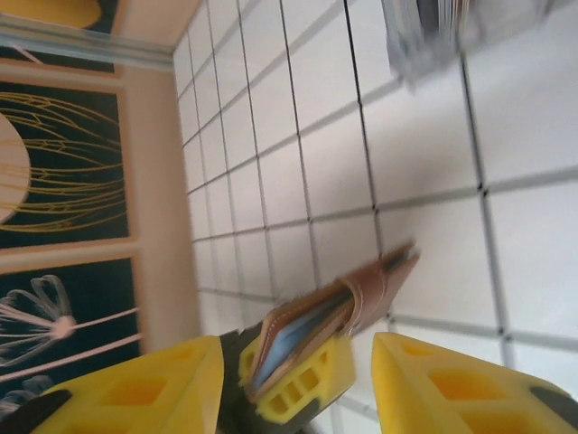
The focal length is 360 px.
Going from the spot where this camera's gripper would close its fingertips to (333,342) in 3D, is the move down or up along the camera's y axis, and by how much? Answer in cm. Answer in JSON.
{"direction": "down", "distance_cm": 3.0}

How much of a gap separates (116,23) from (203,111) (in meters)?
0.266

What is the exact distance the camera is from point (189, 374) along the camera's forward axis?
0.069 metres

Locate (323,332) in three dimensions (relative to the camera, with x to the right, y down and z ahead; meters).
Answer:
(0.017, 0.053, 0.170)

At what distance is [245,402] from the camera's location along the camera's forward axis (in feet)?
0.680

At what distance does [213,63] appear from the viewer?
0.592 meters

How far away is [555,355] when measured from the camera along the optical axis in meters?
0.218

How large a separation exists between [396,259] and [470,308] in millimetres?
112

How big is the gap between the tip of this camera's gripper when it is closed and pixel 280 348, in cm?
7.0

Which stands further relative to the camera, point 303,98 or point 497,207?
point 303,98

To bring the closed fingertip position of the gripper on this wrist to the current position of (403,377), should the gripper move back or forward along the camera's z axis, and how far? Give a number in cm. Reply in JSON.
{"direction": "back", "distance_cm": 2.5}

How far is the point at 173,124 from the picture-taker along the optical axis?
0.807 m

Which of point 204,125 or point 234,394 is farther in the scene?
point 204,125

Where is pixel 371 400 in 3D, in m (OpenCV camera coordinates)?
(0.082, 0.178, 0.352)

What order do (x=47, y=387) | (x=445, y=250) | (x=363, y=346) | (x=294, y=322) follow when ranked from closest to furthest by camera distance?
(x=294, y=322) → (x=445, y=250) → (x=363, y=346) → (x=47, y=387)

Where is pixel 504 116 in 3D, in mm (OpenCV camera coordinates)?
(141, -68, 230)

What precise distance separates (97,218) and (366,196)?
1.932ft

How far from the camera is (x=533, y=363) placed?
228mm

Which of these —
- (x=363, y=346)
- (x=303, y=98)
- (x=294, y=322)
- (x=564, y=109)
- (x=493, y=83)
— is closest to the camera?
(x=294, y=322)

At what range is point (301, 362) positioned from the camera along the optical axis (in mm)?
188

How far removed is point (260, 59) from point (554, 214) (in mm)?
386

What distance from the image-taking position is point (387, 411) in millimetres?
80

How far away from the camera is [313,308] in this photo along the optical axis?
0.162 metres

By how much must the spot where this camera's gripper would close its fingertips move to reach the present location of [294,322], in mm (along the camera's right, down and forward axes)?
(1, 10, 64)

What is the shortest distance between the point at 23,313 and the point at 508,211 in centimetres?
75.2

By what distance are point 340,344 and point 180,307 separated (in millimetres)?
640

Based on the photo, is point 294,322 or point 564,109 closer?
point 294,322
